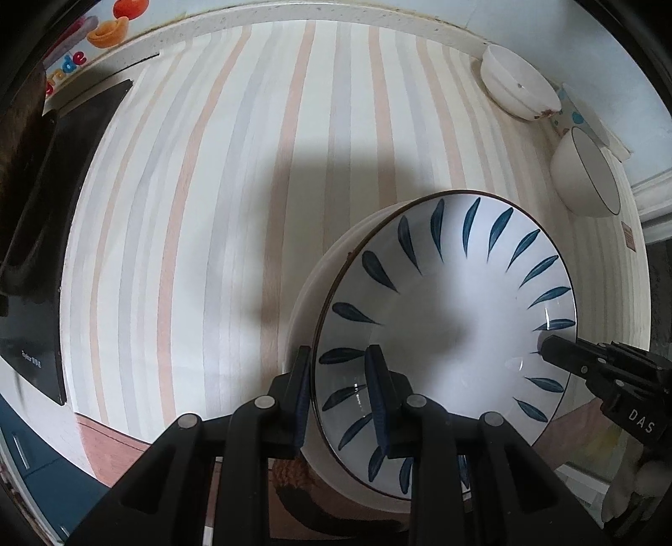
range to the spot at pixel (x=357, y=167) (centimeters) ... 18.7
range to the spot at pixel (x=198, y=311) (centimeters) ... 16.4
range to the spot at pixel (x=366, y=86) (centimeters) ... 20.0
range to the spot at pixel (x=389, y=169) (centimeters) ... 19.0
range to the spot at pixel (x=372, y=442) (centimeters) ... 12.0
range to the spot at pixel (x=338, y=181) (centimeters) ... 18.4
